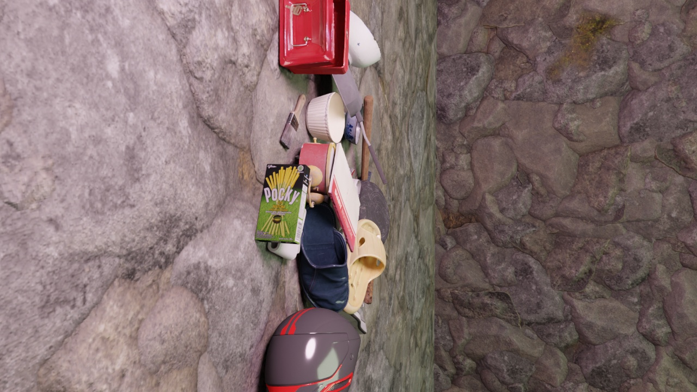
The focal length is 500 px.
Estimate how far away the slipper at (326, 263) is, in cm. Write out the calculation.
Edge pixels: (322, 202), (326, 308)
True size across the view ~ 23.3 cm
Size in pixels = sqrt((326 - 322)**2 + (308 - 202)**2) = 106 px
Depth = focal length * true size / size in pixels = 500 * 23.3 / 106 = 109.9 cm
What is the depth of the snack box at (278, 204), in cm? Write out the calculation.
Edge pixels: (289, 164), (277, 242)
True size across the view ~ 14.8 cm
Size in pixels = sqrt((289 - 277)**2 + (242 - 164)**2) = 79 px
Depth = focal length * true size / size in pixels = 500 * 14.8 / 79 = 93.7 cm
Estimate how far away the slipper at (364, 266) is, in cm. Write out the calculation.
Edge pixels: (367, 219), (353, 314)
True size across the view ~ 23.6 cm
Size in pixels = sqrt((367 - 353)**2 + (314 - 219)**2) = 96 px
Depth = focal length * true size / size in pixels = 500 * 23.6 / 96 = 122.9 cm
